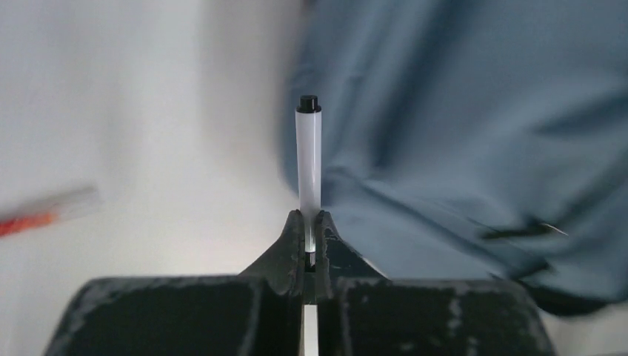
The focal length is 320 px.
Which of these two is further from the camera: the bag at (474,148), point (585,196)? Point (585,196).
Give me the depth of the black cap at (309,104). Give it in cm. Roughly 10.5 centimeters.
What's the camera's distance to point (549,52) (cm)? Roughly 17.9 centimeters.
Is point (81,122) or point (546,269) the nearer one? Point (81,122).
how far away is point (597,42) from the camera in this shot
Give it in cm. Roughly 18.6 centimeters.
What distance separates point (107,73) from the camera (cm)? Roughly 20.1 centimeters.
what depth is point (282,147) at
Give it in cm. Roughly 25.3 centimeters.
